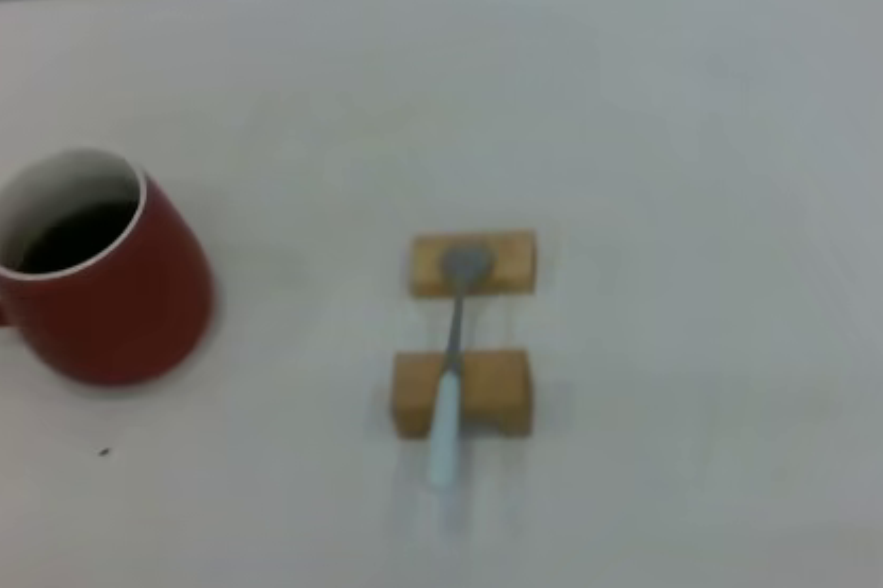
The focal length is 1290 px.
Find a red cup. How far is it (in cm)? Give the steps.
Position in the image: (119, 317)
Endpoints: (2, 187), (162, 372)
Apparent size = √((162 - 2)² + (372 - 187)²) = 245 px
True size ≈ 11.5 cm
Depth = focal length × true size / apparent size = 1290 × 11.5 / 245 = 60.6 cm
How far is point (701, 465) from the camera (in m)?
0.595
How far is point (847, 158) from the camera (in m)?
0.688
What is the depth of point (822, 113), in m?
0.708
